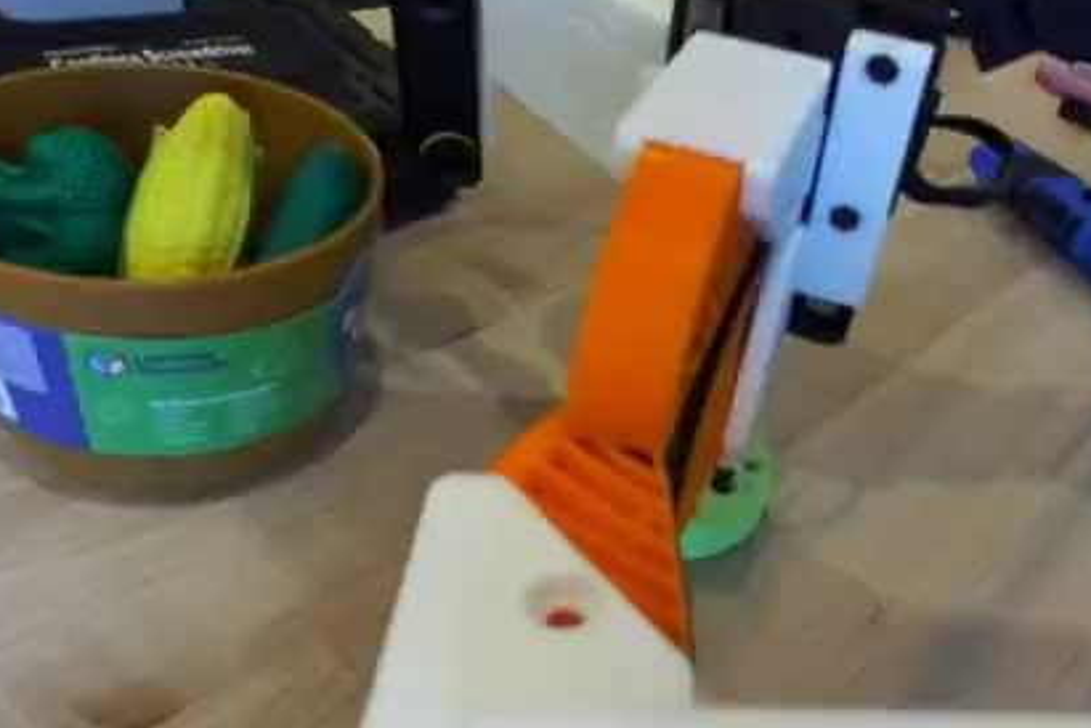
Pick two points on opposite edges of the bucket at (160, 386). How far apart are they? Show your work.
Physical size ≈ 15.1 cm
Edge pixels: (131, 67), (131, 495)
Apparent size = 495 - 67 = 428 px
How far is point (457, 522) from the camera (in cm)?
11.9
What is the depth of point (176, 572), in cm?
30.6
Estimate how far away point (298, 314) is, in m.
0.296
